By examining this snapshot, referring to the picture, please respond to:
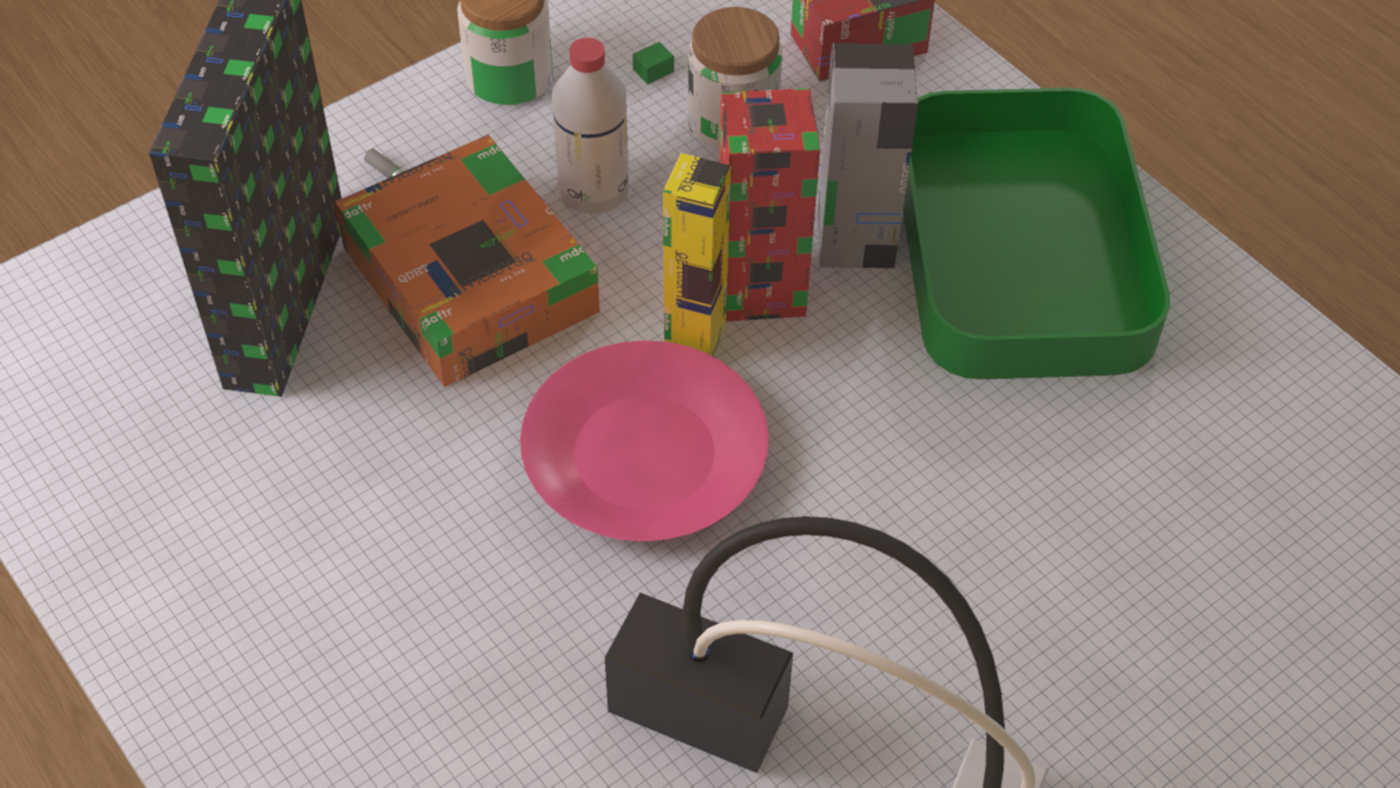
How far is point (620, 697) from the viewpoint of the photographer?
4.497ft

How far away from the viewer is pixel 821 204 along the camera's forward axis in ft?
5.429

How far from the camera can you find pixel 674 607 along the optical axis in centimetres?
135.6

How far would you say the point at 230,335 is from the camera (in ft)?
4.978

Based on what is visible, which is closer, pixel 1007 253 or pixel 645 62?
pixel 1007 253

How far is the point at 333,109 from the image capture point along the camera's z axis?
1.785m

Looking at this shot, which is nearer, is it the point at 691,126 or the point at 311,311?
the point at 311,311

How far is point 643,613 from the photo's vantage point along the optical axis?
4.438ft

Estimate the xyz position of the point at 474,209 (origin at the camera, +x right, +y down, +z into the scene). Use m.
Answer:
(-0.195, -0.159, 1.625)

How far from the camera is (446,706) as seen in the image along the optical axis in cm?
140.2

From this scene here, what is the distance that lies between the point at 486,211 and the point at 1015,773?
2.152 ft

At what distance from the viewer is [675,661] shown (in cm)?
132.9

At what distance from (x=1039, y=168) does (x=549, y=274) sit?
48.2cm

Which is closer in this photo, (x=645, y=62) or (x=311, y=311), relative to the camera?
(x=311, y=311)

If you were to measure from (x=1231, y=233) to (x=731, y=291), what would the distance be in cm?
137.4

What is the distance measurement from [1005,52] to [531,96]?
137.5 centimetres

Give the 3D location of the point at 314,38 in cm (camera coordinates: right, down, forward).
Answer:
(-60.9, -56.2, 297.5)

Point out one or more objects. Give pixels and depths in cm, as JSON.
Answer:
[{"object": "bottle", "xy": [591, 131], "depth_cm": 162.4}]
